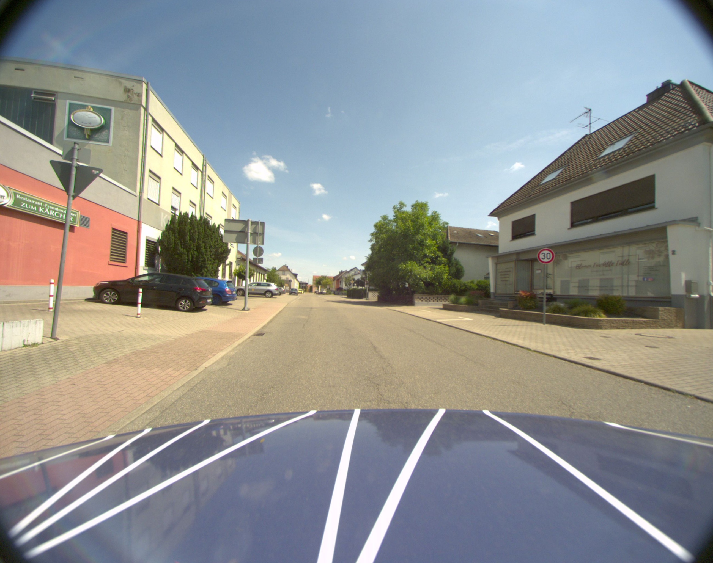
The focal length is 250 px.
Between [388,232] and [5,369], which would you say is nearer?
[5,369]

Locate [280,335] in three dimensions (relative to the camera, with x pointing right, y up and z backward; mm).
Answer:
(-2613, -1725, -8402)

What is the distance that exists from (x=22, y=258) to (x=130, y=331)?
190 inches

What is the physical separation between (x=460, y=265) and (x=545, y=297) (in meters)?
10.2

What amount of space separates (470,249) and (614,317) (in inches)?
686

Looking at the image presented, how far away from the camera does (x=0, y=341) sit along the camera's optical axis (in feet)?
13.5

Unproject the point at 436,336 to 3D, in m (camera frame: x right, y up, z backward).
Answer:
(2.56, -1.72, -8.18)

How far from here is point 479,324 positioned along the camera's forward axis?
10.5 meters

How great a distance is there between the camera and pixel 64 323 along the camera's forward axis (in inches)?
261

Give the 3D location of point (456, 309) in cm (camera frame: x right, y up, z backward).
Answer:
(623, -158, -1584)

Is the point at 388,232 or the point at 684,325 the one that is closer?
the point at 684,325

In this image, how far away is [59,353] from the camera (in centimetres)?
469

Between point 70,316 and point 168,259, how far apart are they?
7323 millimetres

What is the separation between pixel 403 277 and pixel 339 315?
10.0 metres

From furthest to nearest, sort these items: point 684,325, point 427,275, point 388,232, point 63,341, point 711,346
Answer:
1. point 388,232
2. point 427,275
3. point 684,325
4. point 711,346
5. point 63,341

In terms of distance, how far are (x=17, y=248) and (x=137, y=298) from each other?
3808 mm

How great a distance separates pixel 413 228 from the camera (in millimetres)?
21776

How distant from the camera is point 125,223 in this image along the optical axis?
12.2 m

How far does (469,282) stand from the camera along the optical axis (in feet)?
74.7

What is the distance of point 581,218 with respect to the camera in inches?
534

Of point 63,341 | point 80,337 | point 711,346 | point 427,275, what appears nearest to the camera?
point 63,341

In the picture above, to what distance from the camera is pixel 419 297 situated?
21.4 m

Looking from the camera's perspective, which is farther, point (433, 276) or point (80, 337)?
point (433, 276)
